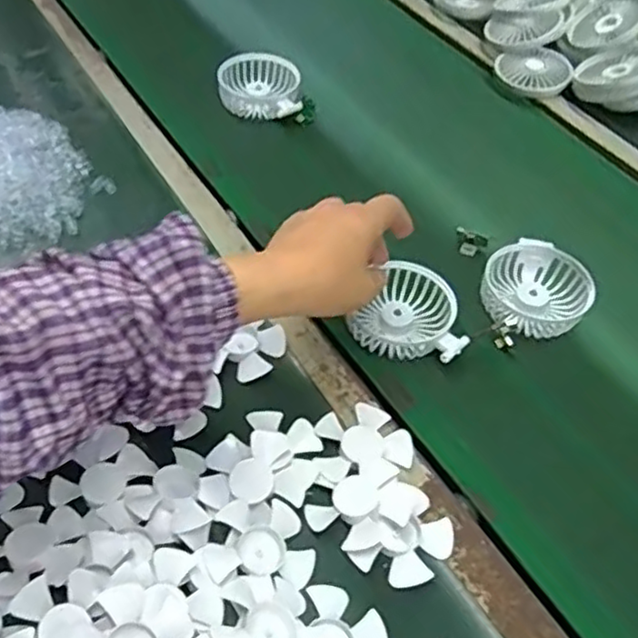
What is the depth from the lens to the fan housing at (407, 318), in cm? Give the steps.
Edge pixels: (346, 317), (457, 317)
True size across the line of sight ≈ 9.6 cm
Apparent size = 457 − 346 = 111 px
Focal length ≈ 680 px
Depth = focal length × true size ÷ apparent size = 680 × 9.6 ÷ 111 = 58.8 cm
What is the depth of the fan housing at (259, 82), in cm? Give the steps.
Edge pixels: (217, 86), (300, 86)
True size across the line of sight ≈ 9.7 cm
Apparent size = 300 − 217 = 83 px
Depth = focal length × true size ÷ apparent size = 680 × 9.7 ÷ 83 = 79.5 cm
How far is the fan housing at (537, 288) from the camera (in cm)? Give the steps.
Edge pixels: (479, 288), (596, 288)
True size across the line of sight ≈ 10.5 cm
Apparent size = 596 − 479 = 117 px
Depth = focal length × true size ÷ apparent size = 680 × 10.5 ÷ 117 = 61.0 cm
